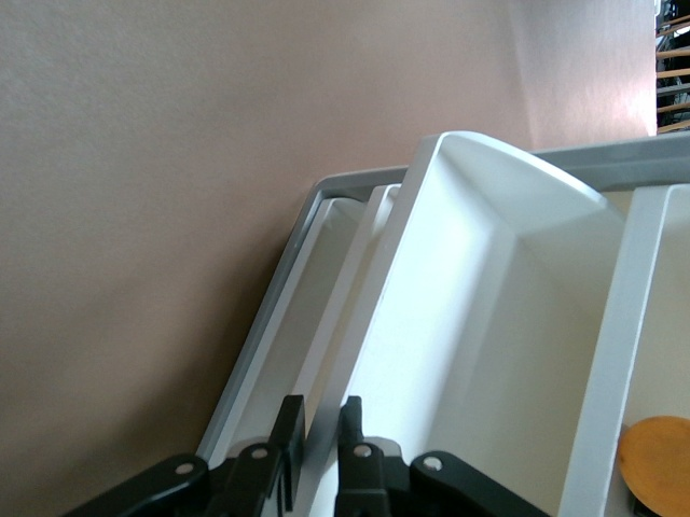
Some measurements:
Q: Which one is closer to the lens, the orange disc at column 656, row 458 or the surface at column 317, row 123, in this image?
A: The orange disc at column 656, row 458.
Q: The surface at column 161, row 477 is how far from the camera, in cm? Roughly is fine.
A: 11 centimetres.
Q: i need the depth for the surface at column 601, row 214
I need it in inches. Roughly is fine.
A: 7 inches.
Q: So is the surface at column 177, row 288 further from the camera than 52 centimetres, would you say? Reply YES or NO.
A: NO.
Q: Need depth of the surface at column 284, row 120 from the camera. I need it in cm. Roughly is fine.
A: 30 centimetres.
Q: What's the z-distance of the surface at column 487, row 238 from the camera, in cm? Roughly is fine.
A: 22 centimetres.
